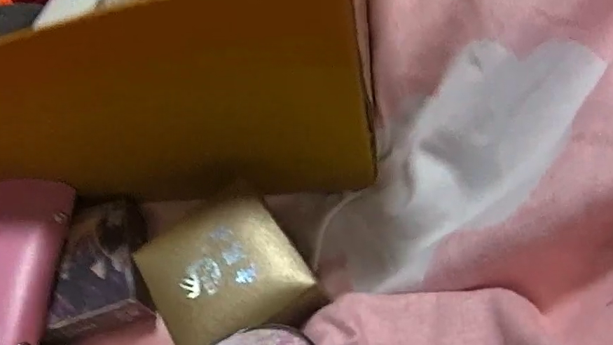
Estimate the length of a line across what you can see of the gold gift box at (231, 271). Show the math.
True size ~ 6.0 cm
Edges: (154, 308), (292, 244)
Apparent size = sqrt((292 - 154)**2 + (308 - 244)**2) = 152 px
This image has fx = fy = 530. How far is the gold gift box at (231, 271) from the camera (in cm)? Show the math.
Distance from the camera = focal length * true size / apparent size = 530 * 6.0 / 152 = 20.9 cm
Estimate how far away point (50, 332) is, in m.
0.229
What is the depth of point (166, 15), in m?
0.151
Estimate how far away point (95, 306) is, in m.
0.228
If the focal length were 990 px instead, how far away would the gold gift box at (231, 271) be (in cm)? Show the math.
Distance from the camera = focal length * true size / apparent size = 990 * 6.0 / 152 = 39.1 cm
